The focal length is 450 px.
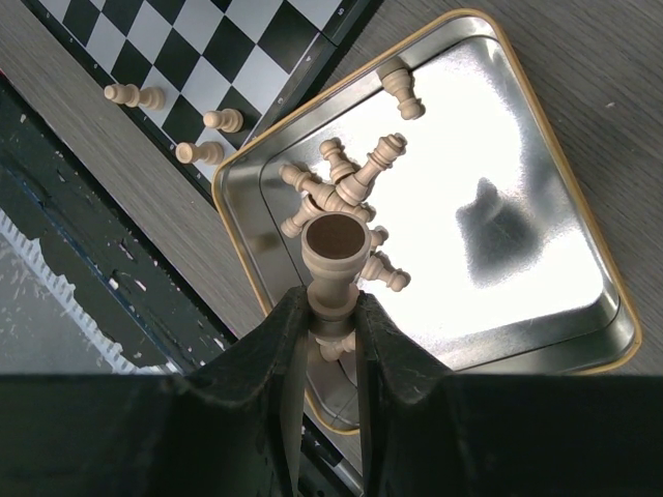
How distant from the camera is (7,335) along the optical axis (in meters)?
0.49

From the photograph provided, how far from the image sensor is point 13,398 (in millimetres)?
33

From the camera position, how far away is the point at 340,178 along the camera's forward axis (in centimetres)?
28.2

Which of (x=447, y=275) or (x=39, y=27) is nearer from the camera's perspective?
(x=447, y=275)

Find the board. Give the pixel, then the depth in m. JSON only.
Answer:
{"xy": [208, 52], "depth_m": 0.307}

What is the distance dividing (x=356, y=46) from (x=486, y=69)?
83mm

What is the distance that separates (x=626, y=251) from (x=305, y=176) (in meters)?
0.19

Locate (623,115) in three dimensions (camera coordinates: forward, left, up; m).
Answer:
(0.230, -0.153, 0.070)

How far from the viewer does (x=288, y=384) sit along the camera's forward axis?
0.08 m

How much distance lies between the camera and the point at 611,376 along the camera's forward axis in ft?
0.11

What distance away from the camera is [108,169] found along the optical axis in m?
0.39

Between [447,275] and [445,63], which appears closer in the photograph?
[445,63]

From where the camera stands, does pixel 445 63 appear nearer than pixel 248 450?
No

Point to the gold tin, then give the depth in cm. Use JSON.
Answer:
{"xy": [520, 155], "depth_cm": 25.0}

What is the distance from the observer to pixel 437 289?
0.932 ft

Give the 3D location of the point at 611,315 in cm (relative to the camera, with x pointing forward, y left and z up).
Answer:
(24.6, -15.7, -3.7)

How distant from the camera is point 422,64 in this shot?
26.1 centimetres

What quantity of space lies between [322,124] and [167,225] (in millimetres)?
166

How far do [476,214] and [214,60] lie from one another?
0.20 m
